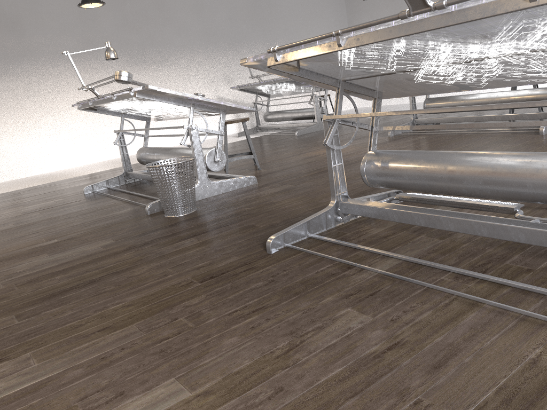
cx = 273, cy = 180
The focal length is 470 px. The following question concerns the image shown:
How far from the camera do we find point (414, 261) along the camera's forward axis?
184 centimetres

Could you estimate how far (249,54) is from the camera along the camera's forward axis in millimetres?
9796

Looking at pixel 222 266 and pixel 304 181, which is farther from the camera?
pixel 304 181

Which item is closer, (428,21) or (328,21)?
(428,21)

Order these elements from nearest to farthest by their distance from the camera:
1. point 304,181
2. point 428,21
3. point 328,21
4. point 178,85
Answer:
point 428,21
point 304,181
point 178,85
point 328,21

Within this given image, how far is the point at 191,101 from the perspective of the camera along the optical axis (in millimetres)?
3603

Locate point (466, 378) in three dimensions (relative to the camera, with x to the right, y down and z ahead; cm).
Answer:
(47, 48, 114)

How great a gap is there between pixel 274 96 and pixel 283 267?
23.8 feet

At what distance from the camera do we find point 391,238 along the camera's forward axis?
85.7 inches

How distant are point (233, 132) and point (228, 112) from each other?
575 cm

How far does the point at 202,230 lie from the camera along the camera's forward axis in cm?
280

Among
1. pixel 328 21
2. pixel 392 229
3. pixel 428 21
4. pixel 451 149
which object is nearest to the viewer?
pixel 428 21

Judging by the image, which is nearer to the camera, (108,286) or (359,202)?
(108,286)

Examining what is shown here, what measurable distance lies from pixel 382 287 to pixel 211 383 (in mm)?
714

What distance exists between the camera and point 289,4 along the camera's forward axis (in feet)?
33.9

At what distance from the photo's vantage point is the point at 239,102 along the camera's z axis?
9727 millimetres

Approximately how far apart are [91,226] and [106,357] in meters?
2.02

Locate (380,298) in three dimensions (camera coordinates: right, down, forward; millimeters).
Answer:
(365, 403, 1611)

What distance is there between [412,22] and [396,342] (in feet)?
3.14

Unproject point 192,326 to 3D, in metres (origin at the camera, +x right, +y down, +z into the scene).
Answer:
(-0.28, 0.50, 1.63)

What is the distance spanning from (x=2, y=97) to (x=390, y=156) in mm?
6908

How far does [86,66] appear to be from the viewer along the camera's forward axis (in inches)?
312

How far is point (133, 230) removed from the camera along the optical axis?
10.0ft
